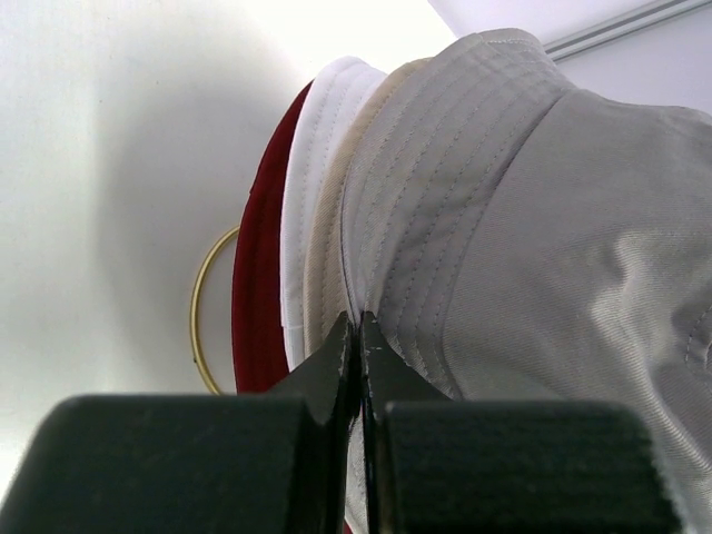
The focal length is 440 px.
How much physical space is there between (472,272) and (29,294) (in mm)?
186

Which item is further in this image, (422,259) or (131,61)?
(131,61)

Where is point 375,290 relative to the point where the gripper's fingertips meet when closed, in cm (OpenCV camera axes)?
(0.7, -1.1, 0.1)

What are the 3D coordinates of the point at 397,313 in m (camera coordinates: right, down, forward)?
(0.013, 0.015, 0.150)

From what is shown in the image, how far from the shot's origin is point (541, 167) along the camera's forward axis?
0.532ft

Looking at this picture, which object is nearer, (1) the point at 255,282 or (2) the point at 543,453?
(2) the point at 543,453

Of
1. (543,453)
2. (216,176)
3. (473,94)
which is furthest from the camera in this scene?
(216,176)

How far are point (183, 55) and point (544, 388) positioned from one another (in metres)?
0.276

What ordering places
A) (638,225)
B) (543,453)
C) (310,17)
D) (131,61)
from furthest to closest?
(310,17)
(131,61)
(638,225)
(543,453)

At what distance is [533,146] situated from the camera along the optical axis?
0.165 meters

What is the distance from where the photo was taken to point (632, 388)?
13.6 cm

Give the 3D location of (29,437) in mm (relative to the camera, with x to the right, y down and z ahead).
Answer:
(-138, 70, 180)

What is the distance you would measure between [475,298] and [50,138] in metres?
0.205

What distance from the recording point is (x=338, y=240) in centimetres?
15.6

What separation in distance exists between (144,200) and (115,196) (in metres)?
0.016

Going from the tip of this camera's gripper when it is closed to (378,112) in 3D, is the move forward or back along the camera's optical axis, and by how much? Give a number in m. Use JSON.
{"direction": "forward", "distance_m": 0.023}

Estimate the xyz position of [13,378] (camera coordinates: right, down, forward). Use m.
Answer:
(-0.144, 0.045, 0.179)

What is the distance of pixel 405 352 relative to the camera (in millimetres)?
148

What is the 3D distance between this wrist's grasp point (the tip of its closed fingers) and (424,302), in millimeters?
25

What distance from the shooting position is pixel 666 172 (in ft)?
0.520

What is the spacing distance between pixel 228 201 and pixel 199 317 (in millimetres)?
79

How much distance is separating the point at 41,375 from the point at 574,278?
219mm

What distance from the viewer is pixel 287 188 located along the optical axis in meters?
0.157

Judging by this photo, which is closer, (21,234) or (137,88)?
(21,234)

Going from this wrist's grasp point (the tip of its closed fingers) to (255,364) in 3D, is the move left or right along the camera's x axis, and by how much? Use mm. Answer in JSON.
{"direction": "left", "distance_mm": 36}

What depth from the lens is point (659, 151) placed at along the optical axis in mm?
162

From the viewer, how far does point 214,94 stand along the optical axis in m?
0.287
